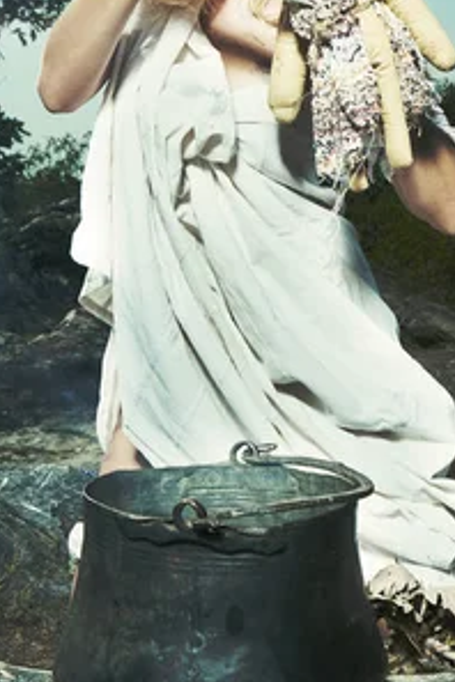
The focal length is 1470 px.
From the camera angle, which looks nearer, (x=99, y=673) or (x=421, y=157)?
(x=99, y=673)

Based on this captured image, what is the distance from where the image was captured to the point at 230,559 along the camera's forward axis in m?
2.72

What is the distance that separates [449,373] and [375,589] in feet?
15.0

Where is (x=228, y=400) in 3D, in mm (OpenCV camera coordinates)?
(3, 142, 3532)

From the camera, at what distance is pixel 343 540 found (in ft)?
9.41

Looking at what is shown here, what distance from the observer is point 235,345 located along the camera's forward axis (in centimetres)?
353

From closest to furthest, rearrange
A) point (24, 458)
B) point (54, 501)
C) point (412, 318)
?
point (54, 501)
point (24, 458)
point (412, 318)

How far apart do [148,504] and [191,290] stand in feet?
1.82

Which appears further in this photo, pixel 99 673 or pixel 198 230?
pixel 198 230

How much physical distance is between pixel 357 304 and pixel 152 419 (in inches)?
22.7

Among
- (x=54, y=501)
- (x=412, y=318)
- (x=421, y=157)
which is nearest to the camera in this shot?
(x=421, y=157)

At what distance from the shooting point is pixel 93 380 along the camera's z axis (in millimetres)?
7219

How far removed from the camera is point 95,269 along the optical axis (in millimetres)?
3569

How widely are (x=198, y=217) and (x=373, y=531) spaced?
2.77ft

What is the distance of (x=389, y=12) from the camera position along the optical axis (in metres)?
3.24

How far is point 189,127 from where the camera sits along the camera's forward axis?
338cm

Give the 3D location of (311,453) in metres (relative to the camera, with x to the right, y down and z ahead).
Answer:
(0.20, 0.27, 3.56)

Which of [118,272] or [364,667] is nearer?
[364,667]

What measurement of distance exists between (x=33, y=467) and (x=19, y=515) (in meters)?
0.32

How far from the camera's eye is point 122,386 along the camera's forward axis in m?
3.53

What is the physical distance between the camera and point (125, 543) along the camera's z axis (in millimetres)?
2800

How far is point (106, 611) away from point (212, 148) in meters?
1.14

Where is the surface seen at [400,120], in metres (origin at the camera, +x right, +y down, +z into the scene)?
(0.38, -0.48, 3.18)
